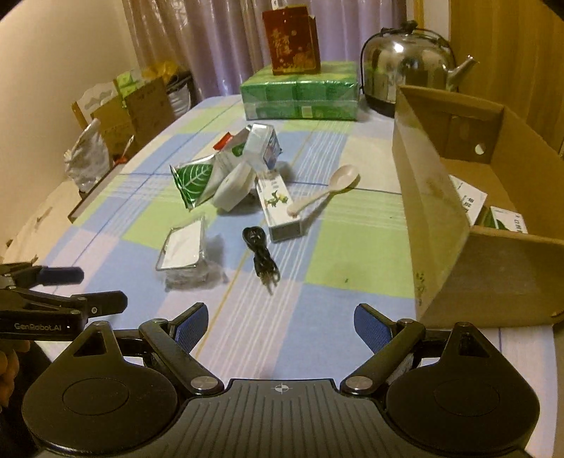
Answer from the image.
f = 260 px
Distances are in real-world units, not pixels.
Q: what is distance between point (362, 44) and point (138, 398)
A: 63.7 inches
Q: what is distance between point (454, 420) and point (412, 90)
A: 17.1 inches
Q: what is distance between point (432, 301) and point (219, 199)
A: 10.9 inches
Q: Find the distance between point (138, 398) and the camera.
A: 1.8 inches
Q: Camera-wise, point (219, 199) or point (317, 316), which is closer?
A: point (317, 316)
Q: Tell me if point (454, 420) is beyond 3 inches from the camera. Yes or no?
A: no
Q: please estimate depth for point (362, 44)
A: 43.0 inches
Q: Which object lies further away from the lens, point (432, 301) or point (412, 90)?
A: point (412, 90)
